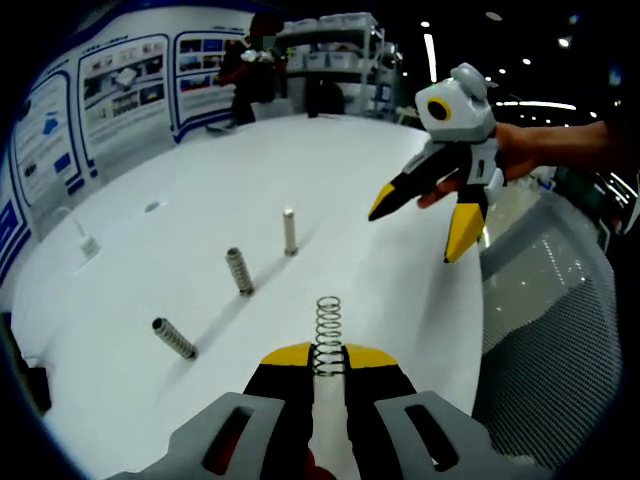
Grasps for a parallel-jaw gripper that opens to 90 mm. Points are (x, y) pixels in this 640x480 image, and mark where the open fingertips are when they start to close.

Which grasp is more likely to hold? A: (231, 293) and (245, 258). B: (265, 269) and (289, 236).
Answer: A

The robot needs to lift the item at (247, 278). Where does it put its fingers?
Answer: [[223, 280], [257, 268]]

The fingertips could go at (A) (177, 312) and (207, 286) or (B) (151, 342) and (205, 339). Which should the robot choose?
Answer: B

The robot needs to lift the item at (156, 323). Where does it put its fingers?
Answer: [[153, 360], [201, 321]]

